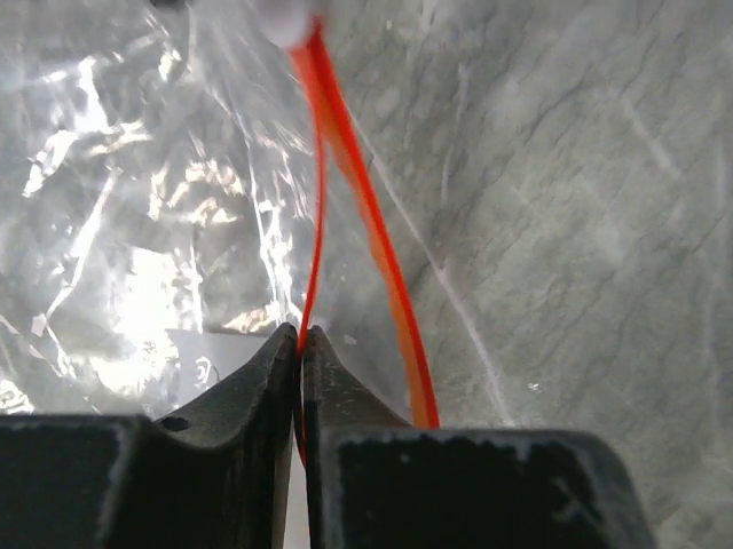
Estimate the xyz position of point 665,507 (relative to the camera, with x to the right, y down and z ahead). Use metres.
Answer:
(0.093, 0.073, 0.162)

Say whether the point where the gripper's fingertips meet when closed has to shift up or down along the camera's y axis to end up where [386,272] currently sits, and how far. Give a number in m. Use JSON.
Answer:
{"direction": "up", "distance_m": 0.019}

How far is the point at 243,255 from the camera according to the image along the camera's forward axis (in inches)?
6.68

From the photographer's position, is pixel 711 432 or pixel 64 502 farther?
pixel 711 432

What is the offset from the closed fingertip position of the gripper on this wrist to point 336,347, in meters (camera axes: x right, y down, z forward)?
(0.010, 0.006, 0.020)

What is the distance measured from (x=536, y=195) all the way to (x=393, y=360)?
0.232 ft

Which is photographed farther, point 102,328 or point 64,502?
point 102,328

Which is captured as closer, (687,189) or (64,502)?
(64,502)

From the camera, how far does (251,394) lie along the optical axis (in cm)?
8.9

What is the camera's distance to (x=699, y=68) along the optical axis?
16.0cm

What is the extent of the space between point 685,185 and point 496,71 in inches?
2.67

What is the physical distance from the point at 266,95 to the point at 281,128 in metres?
0.013

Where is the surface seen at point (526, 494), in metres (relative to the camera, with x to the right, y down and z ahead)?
(0.010, 0.014, 0.033)

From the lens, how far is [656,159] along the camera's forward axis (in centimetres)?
16.1

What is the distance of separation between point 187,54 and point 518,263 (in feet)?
0.442

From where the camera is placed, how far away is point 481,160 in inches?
6.46

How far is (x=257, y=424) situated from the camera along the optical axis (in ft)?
0.253

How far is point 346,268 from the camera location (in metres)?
0.167

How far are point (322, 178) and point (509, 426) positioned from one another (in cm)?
10.2

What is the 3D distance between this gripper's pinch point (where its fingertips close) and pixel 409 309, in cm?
4.0

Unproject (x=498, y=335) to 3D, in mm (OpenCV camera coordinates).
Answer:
(42, 20, 165)

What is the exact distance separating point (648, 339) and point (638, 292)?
0.015 meters

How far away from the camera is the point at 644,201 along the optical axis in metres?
0.161

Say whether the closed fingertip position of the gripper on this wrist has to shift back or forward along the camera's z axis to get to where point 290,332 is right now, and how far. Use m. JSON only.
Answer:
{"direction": "back", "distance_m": 0.018}

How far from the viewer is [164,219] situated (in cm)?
17.1
